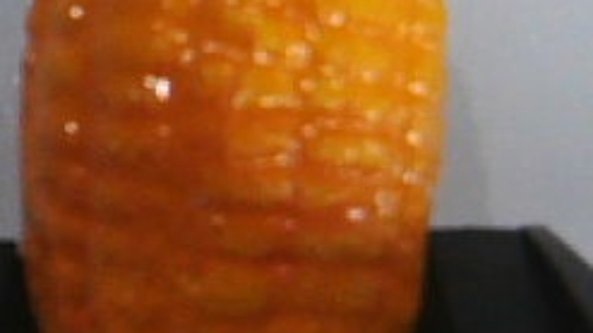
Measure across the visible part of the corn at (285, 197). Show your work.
Physical size ≈ 3.6 cm
Endpoints: (25, 197), (433, 197)
Size in pixels = 433 - 25 = 408 px
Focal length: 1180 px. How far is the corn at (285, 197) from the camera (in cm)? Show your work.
Distance from the camera = focal length · physical size / size in pixels = 1180 · 3.6 / 408 = 10.4 cm
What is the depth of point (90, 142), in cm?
10.0
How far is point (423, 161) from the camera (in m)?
0.105
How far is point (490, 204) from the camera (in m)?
0.147
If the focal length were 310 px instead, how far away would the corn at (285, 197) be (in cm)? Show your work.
Distance from the camera = focal length · physical size / size in pixels = 310 · 3.6 / 408 = 2.7 cm
